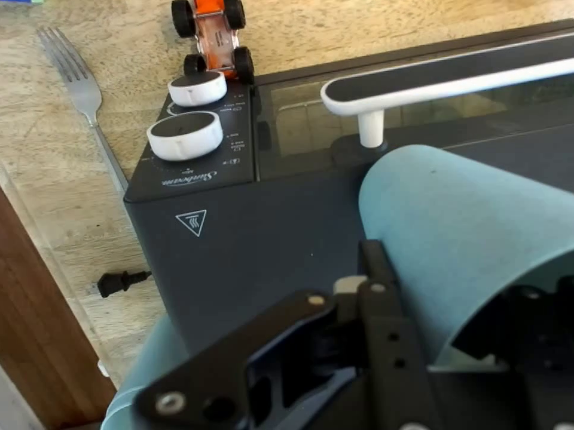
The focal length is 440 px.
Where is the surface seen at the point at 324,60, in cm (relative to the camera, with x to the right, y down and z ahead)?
(3.4, -13.8, 39.1)

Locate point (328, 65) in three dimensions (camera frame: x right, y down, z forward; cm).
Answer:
(3.7, -13.0, 38.2)

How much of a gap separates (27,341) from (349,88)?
1814 millimetres

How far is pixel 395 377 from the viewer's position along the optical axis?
0.272 feet

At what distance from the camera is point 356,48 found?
1.279ft

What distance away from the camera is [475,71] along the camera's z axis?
0.21 metres

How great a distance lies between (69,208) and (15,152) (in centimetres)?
6.7

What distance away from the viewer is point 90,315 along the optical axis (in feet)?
1.67

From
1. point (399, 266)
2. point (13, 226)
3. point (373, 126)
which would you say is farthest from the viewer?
point (13, 226)

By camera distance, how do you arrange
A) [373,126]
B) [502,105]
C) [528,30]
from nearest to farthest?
[373,126] → [502,105] → [528,30]

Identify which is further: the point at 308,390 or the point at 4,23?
the point at 4,23

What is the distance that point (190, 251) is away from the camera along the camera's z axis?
246mm

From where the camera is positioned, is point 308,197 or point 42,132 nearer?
point 308,197

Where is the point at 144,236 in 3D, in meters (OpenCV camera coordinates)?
(-0.077, 0.012, 0.240)

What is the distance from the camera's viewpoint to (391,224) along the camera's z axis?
16.1 cm

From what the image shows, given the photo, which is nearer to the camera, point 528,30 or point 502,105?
point 502,105

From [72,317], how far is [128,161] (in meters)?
1.41

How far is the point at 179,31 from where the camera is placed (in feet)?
1.11

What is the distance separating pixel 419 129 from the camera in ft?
0.81

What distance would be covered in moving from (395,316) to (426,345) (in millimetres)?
13

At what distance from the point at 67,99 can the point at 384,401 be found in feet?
1.33

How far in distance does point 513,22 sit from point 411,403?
428 millimetres

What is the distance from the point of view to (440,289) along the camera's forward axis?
11.3 cm
